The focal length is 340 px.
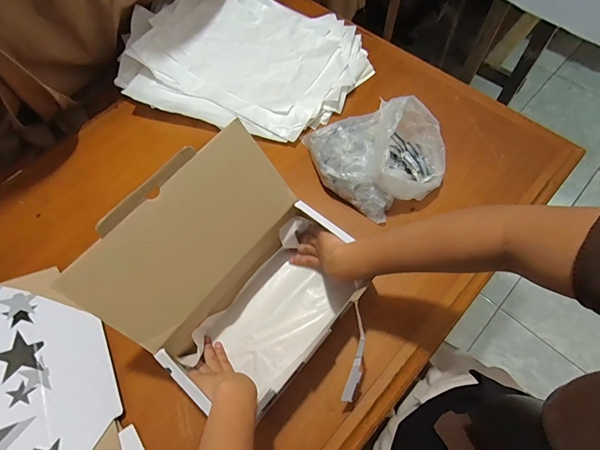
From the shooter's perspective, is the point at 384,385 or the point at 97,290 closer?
the point at 97,290

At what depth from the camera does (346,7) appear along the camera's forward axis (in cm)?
92.6

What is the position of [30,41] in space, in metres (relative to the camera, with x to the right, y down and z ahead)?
(-0.454, -0.309, 0.579)

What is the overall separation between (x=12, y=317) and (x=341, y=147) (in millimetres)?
548

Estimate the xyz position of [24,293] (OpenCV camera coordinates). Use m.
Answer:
(-0.410, 0.102, 0.512)

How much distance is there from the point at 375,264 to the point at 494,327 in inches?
38.55

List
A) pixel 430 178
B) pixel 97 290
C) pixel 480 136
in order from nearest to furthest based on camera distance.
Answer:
pixel 97 290
pixel 430 178
pixel 480 136

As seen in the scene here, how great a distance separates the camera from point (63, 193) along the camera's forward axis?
649 millimetres

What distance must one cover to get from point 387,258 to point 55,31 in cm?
69.9

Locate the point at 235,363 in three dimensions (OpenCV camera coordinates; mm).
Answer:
(-95, 204, 506)

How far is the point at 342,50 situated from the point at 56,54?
1.786 ft

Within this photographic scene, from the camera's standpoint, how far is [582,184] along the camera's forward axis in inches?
54.49

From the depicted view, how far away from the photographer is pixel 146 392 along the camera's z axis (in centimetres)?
51.8

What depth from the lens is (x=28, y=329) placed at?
19.17 inches

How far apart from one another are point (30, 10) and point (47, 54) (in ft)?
0.234

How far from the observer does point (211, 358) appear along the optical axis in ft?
1.618

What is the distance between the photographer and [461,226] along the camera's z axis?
0.327 metres

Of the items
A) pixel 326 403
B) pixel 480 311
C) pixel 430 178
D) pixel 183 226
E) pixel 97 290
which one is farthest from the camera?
pixel 480 311

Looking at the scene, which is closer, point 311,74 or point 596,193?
point 311,74

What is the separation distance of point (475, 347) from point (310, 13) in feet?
3.727

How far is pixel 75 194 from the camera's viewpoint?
2.120 feet

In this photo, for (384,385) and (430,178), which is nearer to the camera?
(384,385)

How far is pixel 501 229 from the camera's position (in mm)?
302
